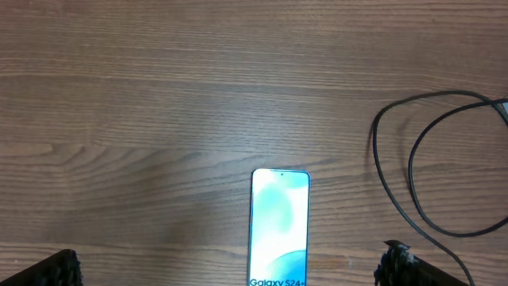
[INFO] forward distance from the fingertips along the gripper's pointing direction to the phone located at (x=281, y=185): 10.0 inches
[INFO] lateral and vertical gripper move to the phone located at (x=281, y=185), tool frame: right by 3.0 inches / down by 4.7 inches
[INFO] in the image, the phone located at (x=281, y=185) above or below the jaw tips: above
